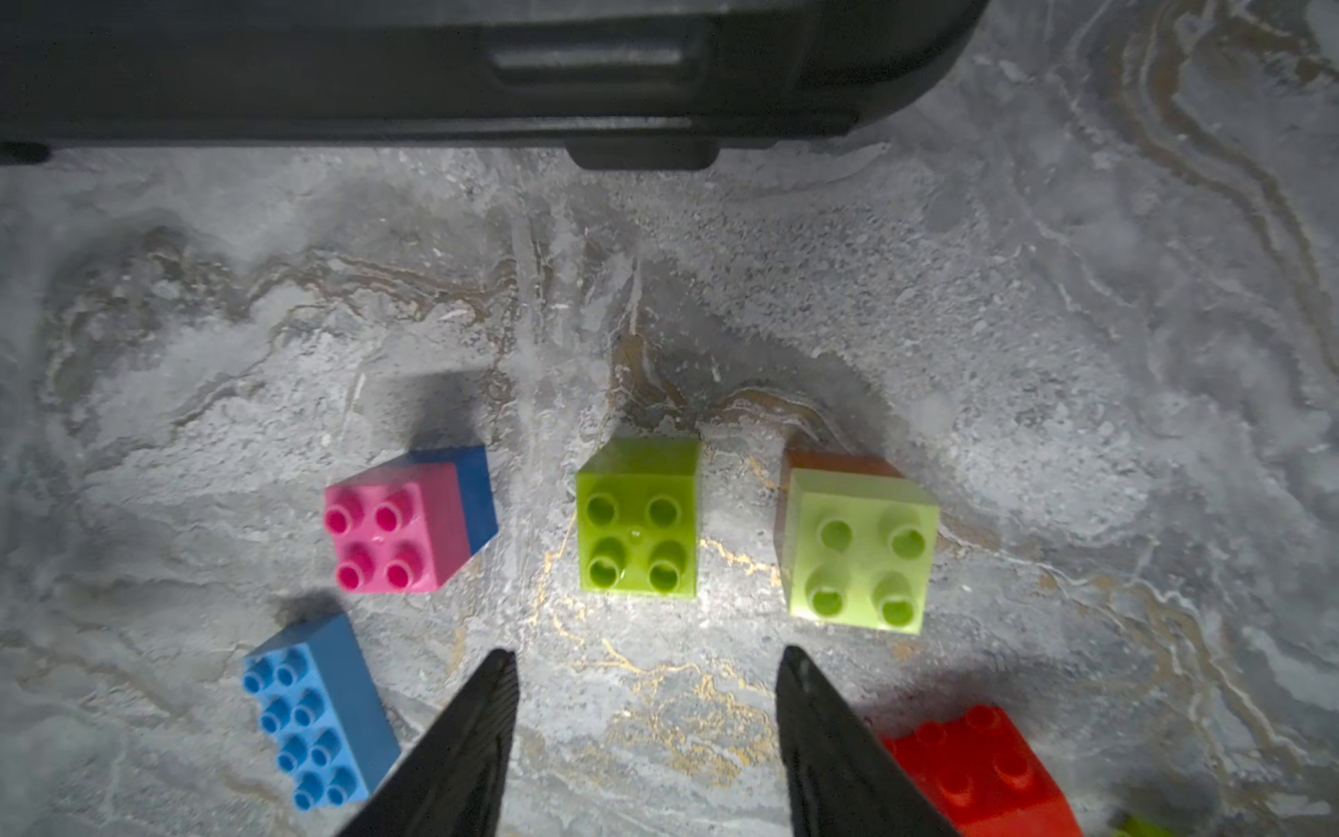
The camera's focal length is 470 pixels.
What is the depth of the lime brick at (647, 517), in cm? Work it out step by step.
Physical size ≈ 3.1 cm
Endpoints: (577, 516), (696, 519)
Size in pixels = √((696 − 577)² + (519 − 516)²) = 119 px
Depth = focal length × physical size / size in pixels = 470 × 3.1 / 119 = 12.2 cm
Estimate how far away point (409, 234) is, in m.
0.16
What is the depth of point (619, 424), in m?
0.16
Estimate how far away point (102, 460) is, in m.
0.20
